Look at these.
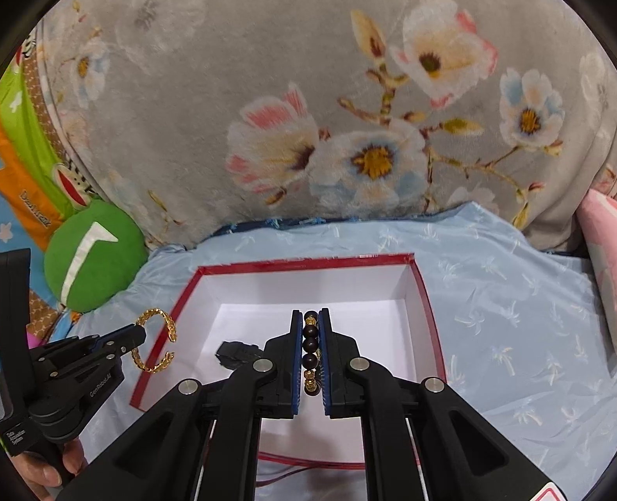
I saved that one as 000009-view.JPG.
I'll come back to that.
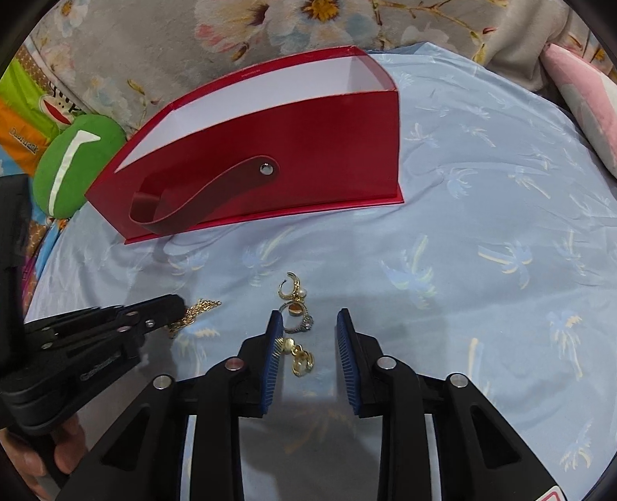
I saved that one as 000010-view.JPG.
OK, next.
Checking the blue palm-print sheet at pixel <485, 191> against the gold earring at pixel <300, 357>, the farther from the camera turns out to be the blue palm-print sheet.
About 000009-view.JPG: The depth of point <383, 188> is 16.4 in.
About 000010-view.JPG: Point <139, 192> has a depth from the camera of 6.9 in.
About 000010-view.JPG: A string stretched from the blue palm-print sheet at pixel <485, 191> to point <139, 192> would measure 12.1 in.
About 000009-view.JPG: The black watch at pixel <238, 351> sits 11.5 in from the camera.
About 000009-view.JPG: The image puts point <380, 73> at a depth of 10.3 in.
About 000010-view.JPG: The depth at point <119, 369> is 3.3 in.
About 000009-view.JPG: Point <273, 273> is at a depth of 13.8 in.
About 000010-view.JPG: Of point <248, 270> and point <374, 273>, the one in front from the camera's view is point <374, 273>.
